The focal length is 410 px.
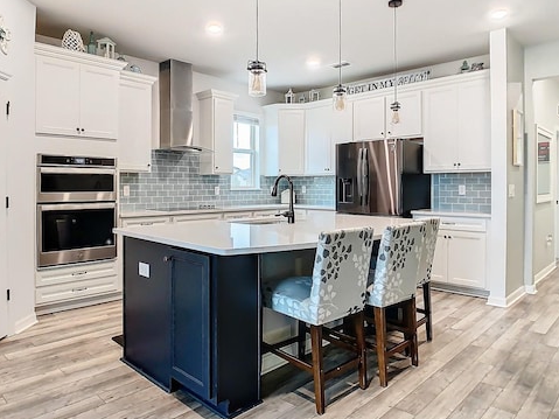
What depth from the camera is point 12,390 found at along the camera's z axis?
7.72 feet

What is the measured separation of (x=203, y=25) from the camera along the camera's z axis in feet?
12.6

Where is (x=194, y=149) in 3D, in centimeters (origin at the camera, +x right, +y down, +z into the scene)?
(-110, -76, 523)

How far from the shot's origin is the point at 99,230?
3.90 m

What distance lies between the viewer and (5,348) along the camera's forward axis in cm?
293

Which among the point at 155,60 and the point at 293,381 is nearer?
the point at 293,381

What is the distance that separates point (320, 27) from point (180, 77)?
1869 millimetres

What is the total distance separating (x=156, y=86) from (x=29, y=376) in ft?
11.6

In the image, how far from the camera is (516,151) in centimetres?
440

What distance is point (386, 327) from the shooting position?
3.03m

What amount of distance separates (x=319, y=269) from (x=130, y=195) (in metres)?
3.30

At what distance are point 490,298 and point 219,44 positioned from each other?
385cm

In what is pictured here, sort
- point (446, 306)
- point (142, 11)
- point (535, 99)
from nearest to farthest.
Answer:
1. point (142, 11)
2. point (446, 306)
3. point (535, 99)

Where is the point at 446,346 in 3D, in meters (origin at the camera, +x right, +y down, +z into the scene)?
(1.24, 1.01, 3.20)

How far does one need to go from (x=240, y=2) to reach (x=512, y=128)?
118 inches

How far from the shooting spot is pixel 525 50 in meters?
4.62

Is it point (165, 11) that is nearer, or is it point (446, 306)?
point (165, 11)

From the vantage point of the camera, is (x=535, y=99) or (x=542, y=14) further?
(x=535, y=99)

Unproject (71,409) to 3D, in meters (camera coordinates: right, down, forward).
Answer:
(-1.10, 1.06, 2.18)

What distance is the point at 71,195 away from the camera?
3657 mm

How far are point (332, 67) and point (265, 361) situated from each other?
3960 millimetres

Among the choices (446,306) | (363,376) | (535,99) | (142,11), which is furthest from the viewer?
(535,99)

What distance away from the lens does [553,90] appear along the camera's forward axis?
237 inches
